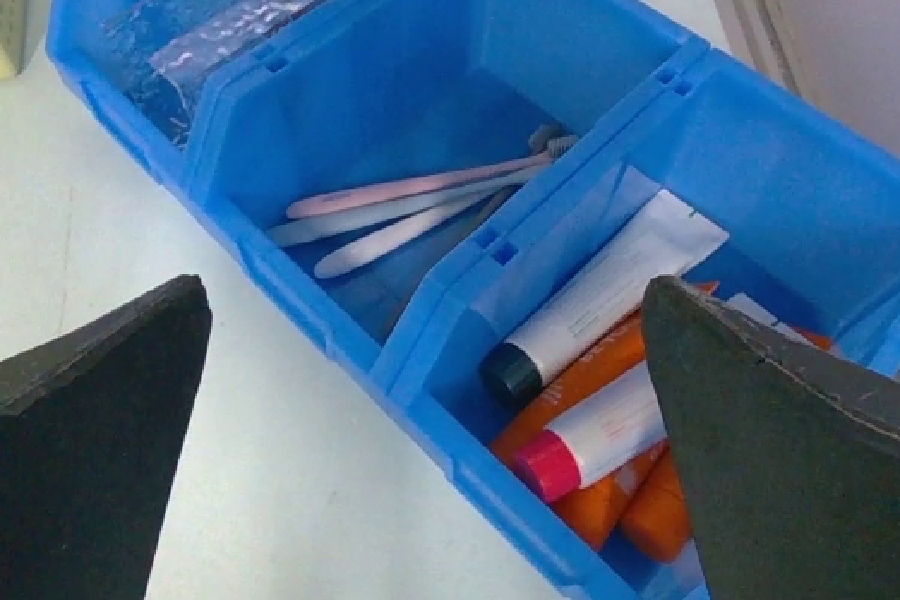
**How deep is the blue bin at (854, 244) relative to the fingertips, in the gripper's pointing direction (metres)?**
Looks like 0.14 m.

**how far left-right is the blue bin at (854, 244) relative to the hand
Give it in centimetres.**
Around 22 cm to the right.

